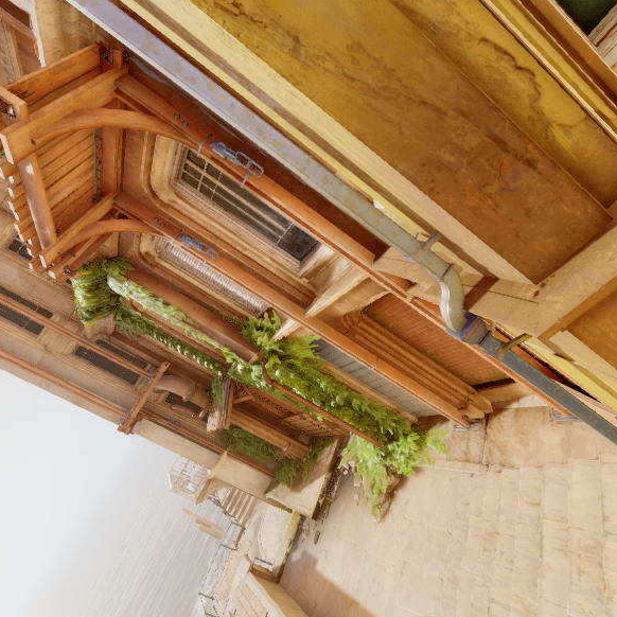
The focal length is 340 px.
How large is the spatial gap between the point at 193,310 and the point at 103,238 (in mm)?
2575

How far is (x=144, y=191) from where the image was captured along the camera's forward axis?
558cm

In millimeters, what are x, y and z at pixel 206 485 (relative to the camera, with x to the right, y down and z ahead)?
(-4173, 7171, 13955)

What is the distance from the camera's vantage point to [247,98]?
220 cm

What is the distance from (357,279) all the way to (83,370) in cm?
1244

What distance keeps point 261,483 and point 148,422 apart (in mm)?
5330

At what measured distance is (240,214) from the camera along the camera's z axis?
19.4ft

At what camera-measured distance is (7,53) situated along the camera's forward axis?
279 inches

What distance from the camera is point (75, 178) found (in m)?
4.84

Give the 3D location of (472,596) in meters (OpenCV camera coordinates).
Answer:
(2.54, 4.47, 5.36)

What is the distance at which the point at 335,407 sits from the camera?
30.3ft

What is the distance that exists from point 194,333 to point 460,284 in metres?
7.01

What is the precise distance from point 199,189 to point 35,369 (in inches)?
386

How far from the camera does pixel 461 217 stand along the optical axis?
1897 mm

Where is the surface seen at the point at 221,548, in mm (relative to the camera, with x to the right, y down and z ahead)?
(-9898, 27073, 38851)

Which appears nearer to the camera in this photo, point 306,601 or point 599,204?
point 599,204

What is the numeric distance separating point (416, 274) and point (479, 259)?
48.5 inches

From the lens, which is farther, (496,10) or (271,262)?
(271,262)

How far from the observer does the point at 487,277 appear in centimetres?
250

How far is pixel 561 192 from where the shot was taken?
1.80 meters

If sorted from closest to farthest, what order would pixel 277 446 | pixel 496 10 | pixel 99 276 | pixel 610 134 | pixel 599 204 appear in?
pixel 496 10
pixel 610 134
pixel 599 204
pixel 99 276
pixel 277 446

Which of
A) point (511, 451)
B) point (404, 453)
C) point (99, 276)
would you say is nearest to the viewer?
point (511, 451)

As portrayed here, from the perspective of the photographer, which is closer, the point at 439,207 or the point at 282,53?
the point at 282,53
